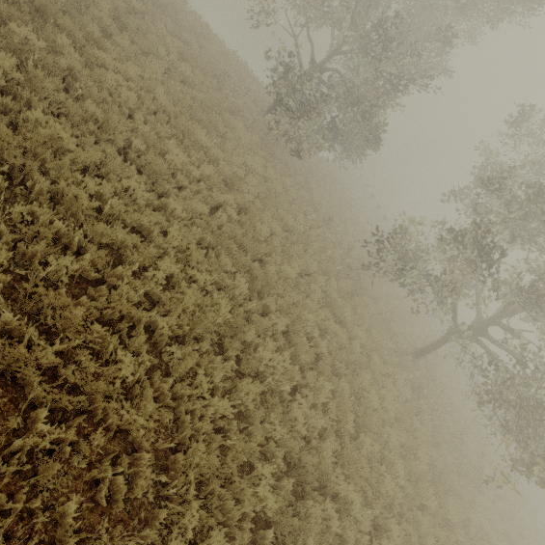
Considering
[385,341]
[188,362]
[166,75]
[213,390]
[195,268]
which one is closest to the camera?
[188,362]

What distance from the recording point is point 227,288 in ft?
24.5

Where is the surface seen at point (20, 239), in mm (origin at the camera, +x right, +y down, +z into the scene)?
(-3798, -496, 4481)

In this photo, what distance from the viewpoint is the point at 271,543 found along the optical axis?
5189 mm

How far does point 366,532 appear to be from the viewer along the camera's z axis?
7060 millimetres

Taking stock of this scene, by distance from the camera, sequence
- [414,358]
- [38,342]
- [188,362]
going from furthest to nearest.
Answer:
[414,358]
[188,362]
[38,342]

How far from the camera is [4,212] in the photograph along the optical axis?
4.49 metres

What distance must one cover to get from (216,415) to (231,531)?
5.12ft

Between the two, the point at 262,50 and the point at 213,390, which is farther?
the point at 262,50

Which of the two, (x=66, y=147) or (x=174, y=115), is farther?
(x=174, y=115)

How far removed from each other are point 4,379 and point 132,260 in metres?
2.72

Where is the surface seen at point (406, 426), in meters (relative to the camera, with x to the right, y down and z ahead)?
(4.64, 5.35, 11.06)

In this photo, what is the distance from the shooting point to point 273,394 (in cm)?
696

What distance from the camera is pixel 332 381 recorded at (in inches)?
348

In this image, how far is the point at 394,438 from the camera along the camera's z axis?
30.6ft

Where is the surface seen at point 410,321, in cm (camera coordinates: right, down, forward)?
(872, 310, 2008)

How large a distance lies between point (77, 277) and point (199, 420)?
3099 mm

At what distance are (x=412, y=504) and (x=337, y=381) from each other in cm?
347

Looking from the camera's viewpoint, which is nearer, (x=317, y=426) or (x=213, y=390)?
(x=213, y=390)

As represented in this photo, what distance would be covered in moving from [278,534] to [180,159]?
27.7 feet

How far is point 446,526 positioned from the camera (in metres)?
10.1
